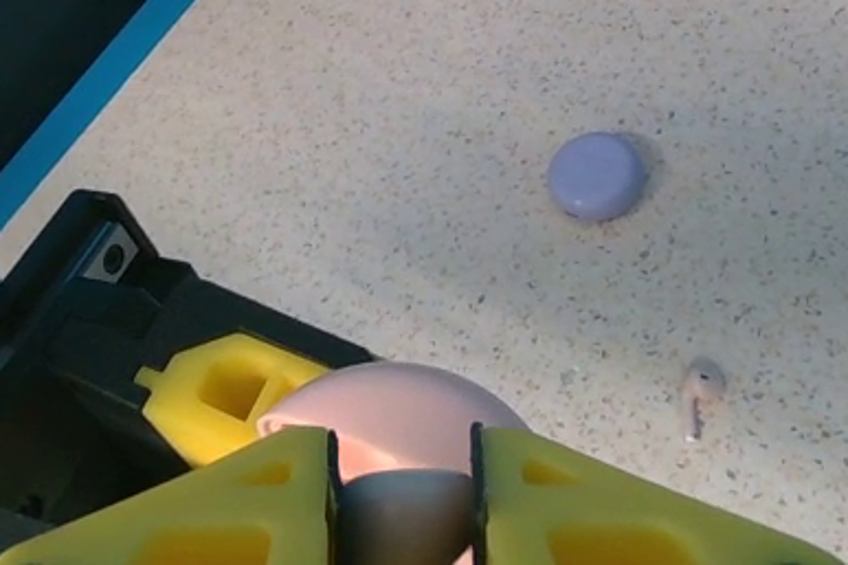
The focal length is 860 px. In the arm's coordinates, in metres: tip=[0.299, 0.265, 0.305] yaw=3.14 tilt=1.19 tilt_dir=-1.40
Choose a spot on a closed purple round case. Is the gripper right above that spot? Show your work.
Closed purple round case: pixel (594, 174)
Spot straight below the gripper: (407, 475)
Offset right in the picture ≈ -0.011 m (measured in the arm's xy plane; from this camera angle, the point appears right of the landing spot)
Offset up in the picture ≈ 0.240 m
Picture right, in the arm's axes = (cos(yaw), sin(yaw)) = (cos(3.14), sin(3.14)) = (-1.000, 0.002)
Picture up, in the arm's axes = (-sin(yaw), cos(yaw)) = (-0.002, -1.000)
Move = offset right × picture right + offset up × picture up = -0.011 × (-1.000, 0.002) + 0.240 × (-0.002, -1.000) = (0.011, -0.240) m
New position = tip + move = (0.299, 0.265) + (0.011, -0.240) = (0.310, 0.025) m
Distance to move = √(0.011² + (-0.240)²) = 0.240 m
Lined up (within 0.02 m)? 0.240 ≥ 0.02, so no
